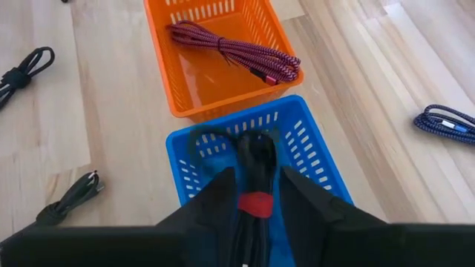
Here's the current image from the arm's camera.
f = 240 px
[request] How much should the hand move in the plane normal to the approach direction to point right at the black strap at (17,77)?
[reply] 24.2 cm left, then 2.4 cm up
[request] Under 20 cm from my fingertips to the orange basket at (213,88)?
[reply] yes
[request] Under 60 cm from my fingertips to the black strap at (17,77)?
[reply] yes
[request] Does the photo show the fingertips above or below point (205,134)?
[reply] below
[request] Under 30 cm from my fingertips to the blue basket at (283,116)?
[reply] yes
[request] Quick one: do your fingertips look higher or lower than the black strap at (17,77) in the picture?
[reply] lower
